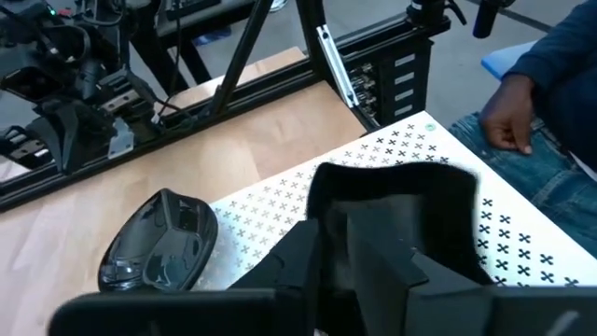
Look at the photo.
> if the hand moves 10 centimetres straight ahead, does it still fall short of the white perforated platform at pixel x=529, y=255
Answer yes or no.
no
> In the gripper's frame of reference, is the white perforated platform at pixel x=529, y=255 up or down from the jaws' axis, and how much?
5.5 centimetres down
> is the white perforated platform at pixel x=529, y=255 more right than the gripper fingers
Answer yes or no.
yes
